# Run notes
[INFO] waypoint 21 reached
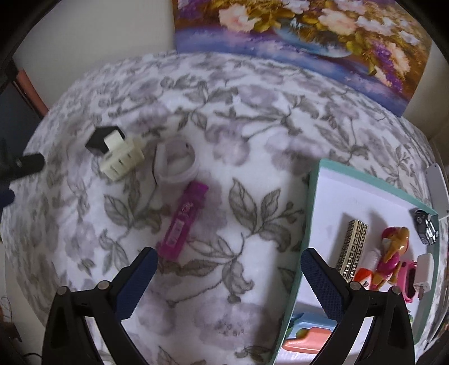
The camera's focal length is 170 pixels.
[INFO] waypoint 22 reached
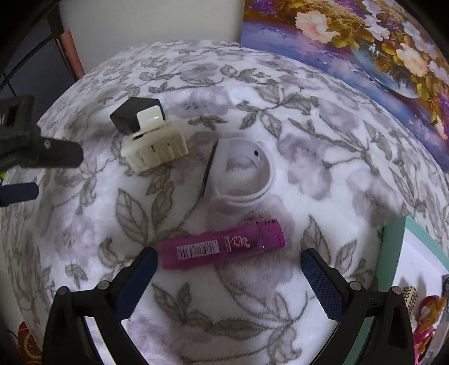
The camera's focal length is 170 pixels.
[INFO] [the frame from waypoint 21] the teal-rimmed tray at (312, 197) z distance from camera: 5.8 inches
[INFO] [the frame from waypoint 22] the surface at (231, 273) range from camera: 4.2 inches
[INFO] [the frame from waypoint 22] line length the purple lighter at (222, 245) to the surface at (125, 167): 4.6 inches
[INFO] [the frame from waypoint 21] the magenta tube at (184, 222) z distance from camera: 6.1 inches
